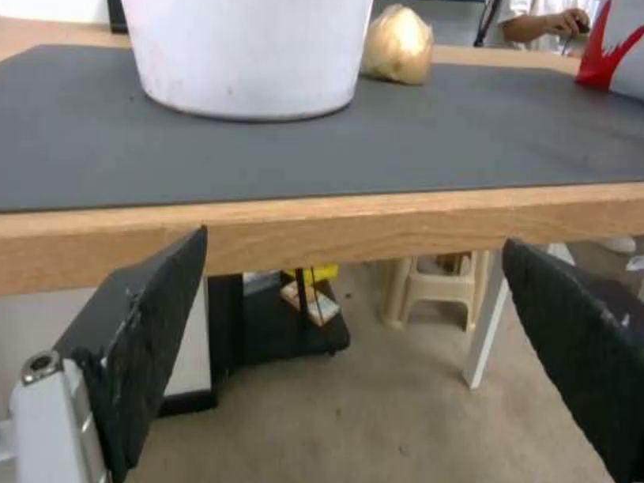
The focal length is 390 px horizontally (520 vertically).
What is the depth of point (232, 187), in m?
0.217
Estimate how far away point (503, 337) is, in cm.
145.5
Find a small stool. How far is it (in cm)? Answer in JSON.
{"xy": [439, 289], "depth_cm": 139.5}
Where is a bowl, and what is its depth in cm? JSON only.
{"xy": [250, 37], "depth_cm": 26.4}
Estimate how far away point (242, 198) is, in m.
0.208
